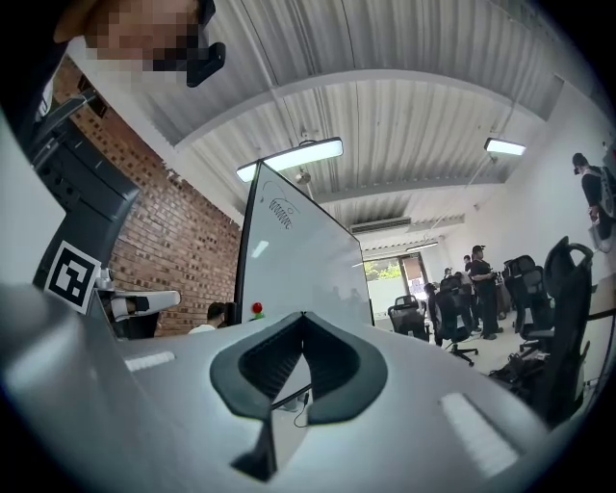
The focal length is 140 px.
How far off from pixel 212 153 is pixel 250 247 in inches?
69.13

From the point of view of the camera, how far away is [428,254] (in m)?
3.328

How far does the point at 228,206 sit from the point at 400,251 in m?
4.105

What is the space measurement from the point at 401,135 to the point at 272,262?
1.936 meters

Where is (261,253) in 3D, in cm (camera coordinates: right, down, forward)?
(-13.5, 2.9, 40.0)

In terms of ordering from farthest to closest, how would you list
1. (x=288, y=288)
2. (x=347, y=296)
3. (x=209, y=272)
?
(x=209, y=272) > (x=347, y=296) > (x=288, y=288)

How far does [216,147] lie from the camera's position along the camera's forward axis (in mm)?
1319

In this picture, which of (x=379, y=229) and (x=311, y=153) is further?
(x=379, y=229)

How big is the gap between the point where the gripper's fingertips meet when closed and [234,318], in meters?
0.264

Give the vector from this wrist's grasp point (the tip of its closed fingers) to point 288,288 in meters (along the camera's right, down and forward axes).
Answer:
(-0.058, 0.088, 0.338)

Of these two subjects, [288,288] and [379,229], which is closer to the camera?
[288,288]

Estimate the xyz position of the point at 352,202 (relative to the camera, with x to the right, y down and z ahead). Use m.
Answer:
(0.730, -0.681, 2.320)

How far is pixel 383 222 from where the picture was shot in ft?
8.498

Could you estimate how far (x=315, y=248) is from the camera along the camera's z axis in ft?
2.106

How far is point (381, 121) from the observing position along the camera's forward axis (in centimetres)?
116.6

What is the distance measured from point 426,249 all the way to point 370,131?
3618 millimetres

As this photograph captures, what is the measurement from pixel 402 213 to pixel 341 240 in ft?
7.894

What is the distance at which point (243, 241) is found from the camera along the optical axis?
367mm

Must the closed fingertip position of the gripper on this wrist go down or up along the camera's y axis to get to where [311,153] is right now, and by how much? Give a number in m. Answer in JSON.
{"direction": "up", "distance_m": 0.854}

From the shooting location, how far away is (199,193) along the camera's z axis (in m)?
1.414

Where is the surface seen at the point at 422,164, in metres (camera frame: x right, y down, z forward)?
(1.578, -1.108, 1.579)

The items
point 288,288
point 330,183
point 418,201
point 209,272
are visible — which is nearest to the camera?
point 288,288

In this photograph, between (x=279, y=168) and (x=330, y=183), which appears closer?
(x=279, y=168)

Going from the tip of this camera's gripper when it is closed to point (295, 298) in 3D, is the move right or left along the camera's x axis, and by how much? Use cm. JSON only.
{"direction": "left", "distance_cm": 3.8}

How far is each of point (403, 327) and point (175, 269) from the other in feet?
8.080

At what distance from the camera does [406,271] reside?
3.498 m

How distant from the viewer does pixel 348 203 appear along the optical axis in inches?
91.74
